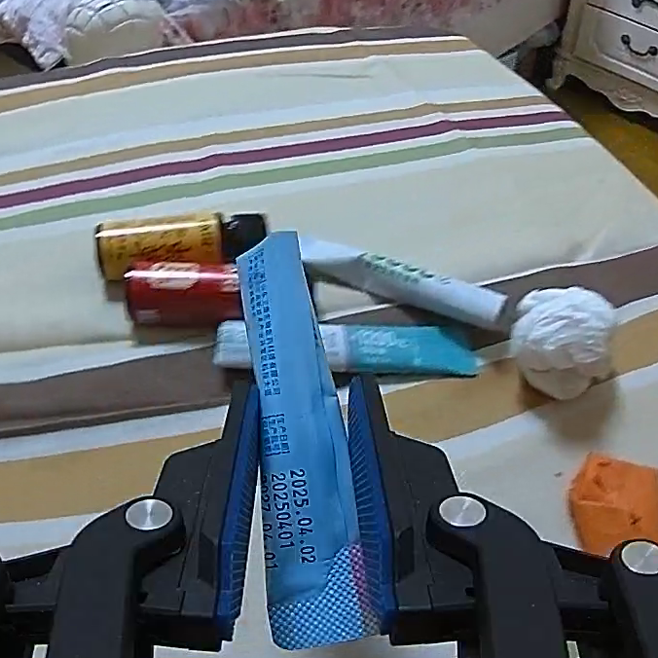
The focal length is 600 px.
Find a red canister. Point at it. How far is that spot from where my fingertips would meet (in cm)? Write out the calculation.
Where the fingertips would meet: at (302, 407), depth ≈ 13.1 cm
Red canister: at (184, 290), depth ≈ 21.4 cm
Ahead = object depth - fingertip depth = 21.4 - 13.1 = 8.3 cm
Right of the fingertips ≈ -4.3 cm
Down from the fingertips ≈ -2.1 cm
Straight-line distance = sqrt(ahead^2 + right^2 + down^2) = sqrt(8.3^2 + (-4.3)^2 + (-2.1)^2) = 9.6 cm
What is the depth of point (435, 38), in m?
0.444
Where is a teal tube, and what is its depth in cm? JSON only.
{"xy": [393, 348], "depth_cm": 21.2}
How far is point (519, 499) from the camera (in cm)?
17.5
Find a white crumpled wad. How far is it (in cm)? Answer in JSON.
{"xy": [564, 344], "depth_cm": 18.4}
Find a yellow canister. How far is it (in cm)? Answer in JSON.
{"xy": [160, 246], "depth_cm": 23.3}
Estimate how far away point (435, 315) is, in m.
0.233
